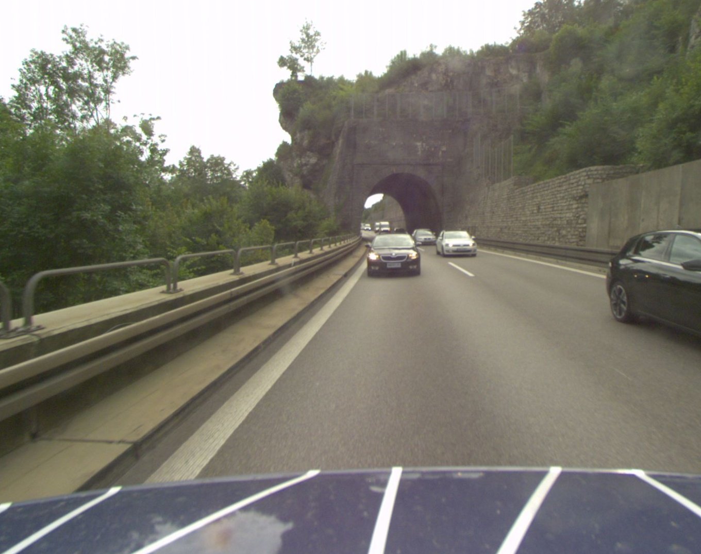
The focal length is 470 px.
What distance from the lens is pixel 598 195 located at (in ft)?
54.2

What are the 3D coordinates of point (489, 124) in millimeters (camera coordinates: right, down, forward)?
(15587, -16762, 49055)

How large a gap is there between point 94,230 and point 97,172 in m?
1.69

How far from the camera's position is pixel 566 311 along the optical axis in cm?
881

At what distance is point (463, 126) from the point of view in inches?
1999

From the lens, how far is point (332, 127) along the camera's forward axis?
184ft

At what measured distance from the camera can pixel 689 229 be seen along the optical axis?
11.1 metres

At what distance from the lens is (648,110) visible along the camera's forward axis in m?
25.9

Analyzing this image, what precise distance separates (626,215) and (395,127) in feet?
134

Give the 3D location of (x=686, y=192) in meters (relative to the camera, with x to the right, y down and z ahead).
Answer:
(8.87, -2.17, 11.29)

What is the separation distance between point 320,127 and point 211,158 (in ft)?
71.3

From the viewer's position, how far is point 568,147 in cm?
3110

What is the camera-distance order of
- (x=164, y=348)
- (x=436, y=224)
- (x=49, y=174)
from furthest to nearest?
(x=436, y=224), (x=49, y=174), (x=164, y=348)

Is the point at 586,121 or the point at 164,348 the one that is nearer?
the point at 164,348

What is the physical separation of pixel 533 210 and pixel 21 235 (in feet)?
73.1

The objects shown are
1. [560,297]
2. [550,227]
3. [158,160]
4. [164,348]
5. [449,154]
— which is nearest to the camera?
[164,348]

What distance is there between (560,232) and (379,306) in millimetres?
13837

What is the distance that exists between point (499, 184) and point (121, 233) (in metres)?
27.4

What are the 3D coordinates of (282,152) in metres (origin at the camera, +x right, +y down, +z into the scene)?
(-8.41, -16.46, 61.58)

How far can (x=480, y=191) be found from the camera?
132 ft

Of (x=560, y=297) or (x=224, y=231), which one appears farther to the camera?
(x=224, y=231)

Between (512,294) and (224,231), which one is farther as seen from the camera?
(224,231)

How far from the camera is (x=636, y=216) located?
1384cm
